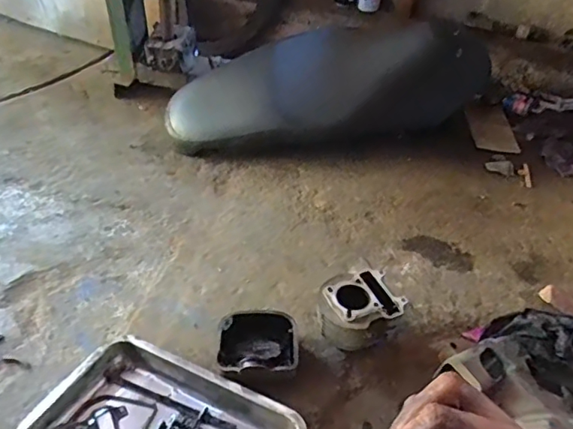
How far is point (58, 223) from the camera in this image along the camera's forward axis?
108.3 centimetres

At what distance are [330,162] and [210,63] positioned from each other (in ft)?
1.500

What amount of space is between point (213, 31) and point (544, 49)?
93.3 cm

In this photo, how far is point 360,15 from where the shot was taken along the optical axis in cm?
149.2

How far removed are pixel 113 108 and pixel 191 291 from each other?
0.670 meters

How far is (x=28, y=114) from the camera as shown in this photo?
132.8cm

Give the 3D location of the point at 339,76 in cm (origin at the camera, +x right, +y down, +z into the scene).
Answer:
(11.6, -30.6, 116.3)

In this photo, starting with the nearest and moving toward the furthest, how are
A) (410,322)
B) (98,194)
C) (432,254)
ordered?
(410,322), (432,254), (98,194)

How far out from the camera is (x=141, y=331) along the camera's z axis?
2.930 feet

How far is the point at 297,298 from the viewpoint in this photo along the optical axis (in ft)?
3.020

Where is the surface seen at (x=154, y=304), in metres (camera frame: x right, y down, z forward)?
(-0.236, 0.160, 0.941)

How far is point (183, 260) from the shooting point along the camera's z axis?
1014 millimetres

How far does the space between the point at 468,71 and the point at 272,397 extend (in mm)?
910

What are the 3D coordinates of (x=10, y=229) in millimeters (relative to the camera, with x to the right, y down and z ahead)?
(-558, 30, 1066)

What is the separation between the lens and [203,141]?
4.046ft

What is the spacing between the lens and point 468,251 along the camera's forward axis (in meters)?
1.016

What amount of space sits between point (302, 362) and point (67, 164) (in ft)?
2.471

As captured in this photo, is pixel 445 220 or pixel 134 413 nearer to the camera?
pixel 134 413

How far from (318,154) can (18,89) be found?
0.863 m

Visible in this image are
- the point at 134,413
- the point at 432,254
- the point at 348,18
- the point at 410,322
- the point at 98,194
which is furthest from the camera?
the point at 348,18

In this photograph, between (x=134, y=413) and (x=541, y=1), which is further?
(x=541, y=1)

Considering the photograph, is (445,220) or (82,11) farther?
(82,11)

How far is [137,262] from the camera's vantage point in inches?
40.15
